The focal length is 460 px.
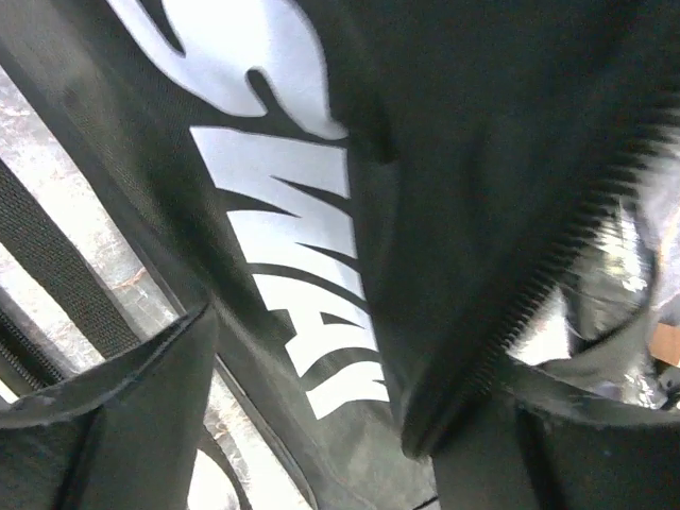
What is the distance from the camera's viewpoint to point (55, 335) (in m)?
0.184

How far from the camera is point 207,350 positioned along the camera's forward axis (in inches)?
5.22

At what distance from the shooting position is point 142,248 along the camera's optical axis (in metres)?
0.189

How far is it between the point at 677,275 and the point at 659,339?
4.8 cm

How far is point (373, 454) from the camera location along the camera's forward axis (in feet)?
0.861

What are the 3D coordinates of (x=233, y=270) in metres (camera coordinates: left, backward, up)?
(0.048, -0.202, -0.007)

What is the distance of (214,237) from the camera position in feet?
0.645

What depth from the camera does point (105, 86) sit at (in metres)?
0.168

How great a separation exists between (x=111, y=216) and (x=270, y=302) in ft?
0.250

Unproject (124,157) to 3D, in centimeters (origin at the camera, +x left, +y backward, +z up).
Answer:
(8.6, -17.8, 3.9)

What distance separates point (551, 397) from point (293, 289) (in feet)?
0.470

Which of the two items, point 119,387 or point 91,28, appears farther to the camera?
point 91,28

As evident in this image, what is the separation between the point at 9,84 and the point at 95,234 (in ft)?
0.199

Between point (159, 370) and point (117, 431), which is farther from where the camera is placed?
point (159, 370)

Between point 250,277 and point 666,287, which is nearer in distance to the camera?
point 250,277

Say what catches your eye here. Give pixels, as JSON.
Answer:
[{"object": "white lettering", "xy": [288, 231]}]

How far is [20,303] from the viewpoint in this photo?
0.577 ft

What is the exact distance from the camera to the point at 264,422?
232mm
